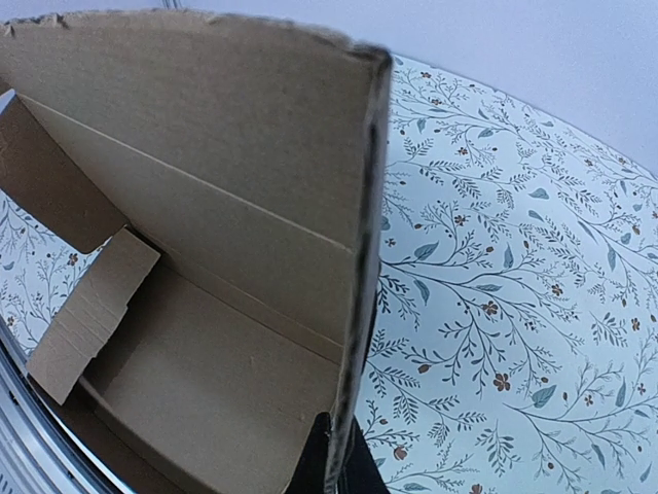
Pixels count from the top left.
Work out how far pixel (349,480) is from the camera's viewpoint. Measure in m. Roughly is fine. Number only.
0.06
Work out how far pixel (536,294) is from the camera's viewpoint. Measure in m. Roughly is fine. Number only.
0.33
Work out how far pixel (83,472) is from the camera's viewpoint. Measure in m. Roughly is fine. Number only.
0.24
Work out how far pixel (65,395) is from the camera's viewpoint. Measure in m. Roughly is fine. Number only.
0.23
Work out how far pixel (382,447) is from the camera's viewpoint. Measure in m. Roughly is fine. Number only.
0.26
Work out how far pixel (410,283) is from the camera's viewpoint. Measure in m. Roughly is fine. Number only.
0.34
